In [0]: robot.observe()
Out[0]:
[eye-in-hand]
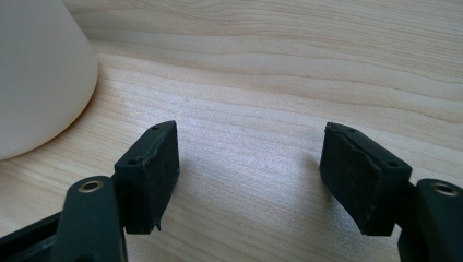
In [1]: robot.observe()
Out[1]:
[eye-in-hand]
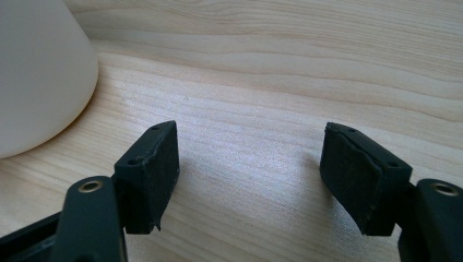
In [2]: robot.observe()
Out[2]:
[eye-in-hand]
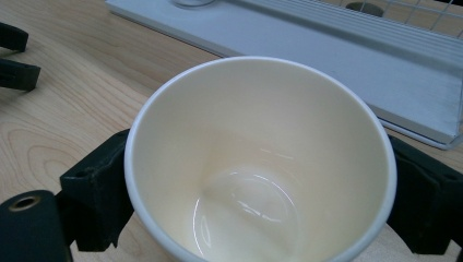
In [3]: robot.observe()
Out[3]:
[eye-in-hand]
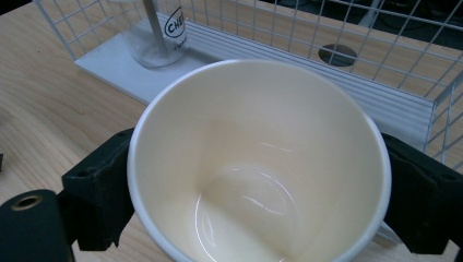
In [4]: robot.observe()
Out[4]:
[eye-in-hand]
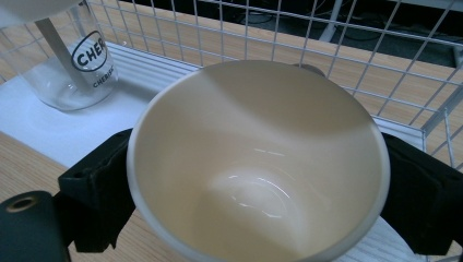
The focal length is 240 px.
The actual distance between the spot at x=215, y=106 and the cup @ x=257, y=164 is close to 0.041 m.
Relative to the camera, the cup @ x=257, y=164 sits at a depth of 0.125 m.
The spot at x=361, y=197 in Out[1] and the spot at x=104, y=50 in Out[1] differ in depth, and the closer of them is the spot at x=361, y=197 in Out[1].
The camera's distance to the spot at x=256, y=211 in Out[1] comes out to 0.098 m.
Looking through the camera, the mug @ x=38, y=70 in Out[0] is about 0.090 m away.
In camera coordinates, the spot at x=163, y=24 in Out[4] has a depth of 0.351 m.
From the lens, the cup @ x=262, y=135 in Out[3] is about 0.122 m away.
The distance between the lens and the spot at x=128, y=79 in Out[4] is 0.246 m.
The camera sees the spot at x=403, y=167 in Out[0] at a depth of 0.061 m.
